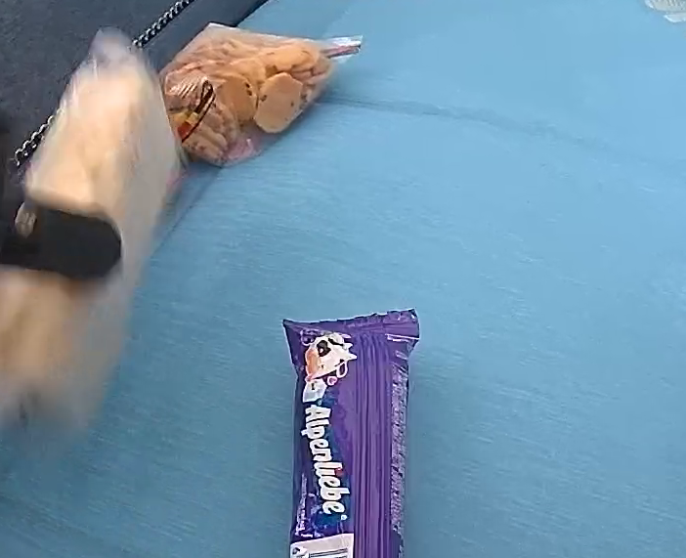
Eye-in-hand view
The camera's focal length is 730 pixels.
The camera is separated from the purple candy bar @ (x=354, y=455) by 14.7 cm.
The direct distance between the cookie bag @ (x=252, y=83) and the purple candy bar @ (x=354, y=455) works out to 20.6 cm.
Looking at point (x=269, y=164) and point (x=137, y=191), what sits nearer the lens is point (x=137, y=191).
In this photo, of point (x=531, y=271) and point (x=656, y=65), the one closer to the camera is point (x=531, y=271).
